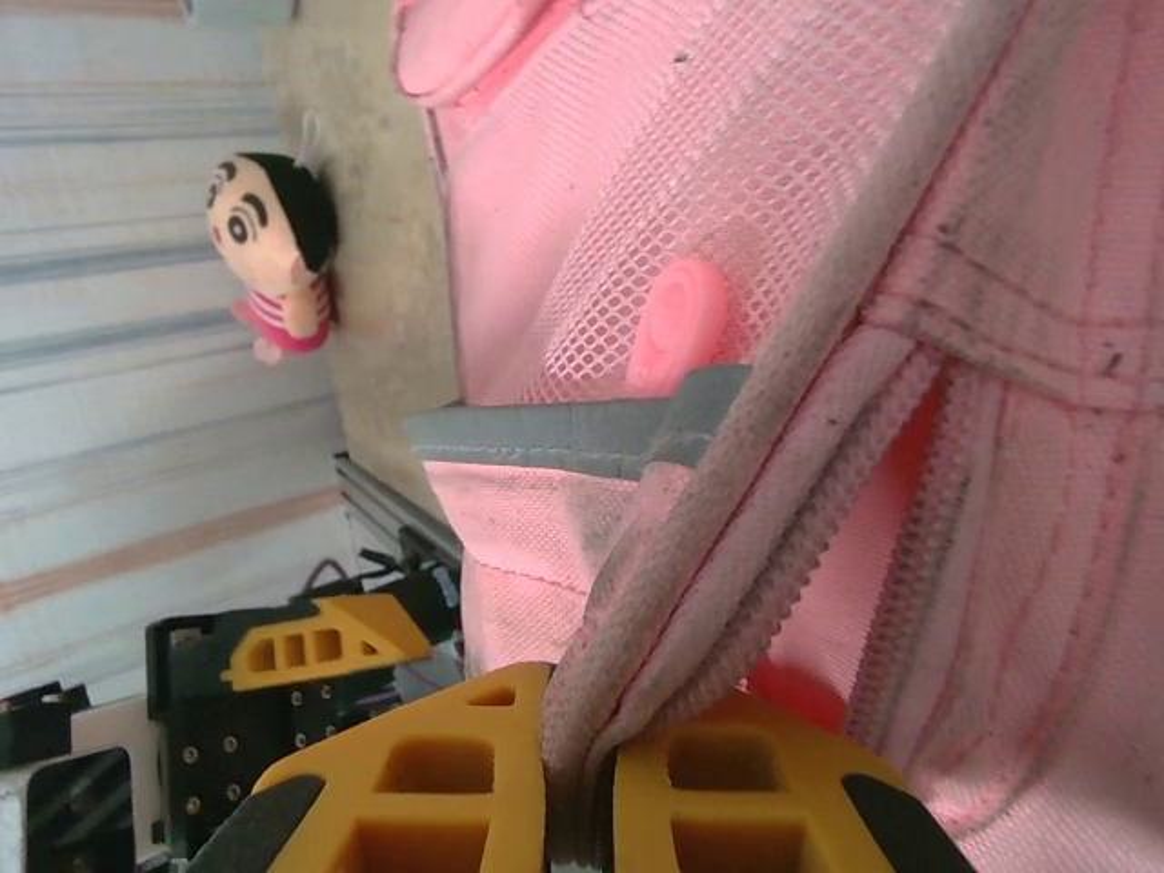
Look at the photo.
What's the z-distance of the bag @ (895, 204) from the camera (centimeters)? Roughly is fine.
7 centimeters

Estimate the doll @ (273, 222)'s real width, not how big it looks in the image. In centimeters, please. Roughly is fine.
9 centimeters

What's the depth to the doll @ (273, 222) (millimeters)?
552 millimeters

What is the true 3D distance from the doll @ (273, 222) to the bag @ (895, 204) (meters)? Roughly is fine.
0.57 meters

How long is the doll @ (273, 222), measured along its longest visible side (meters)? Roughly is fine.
0.17 meters

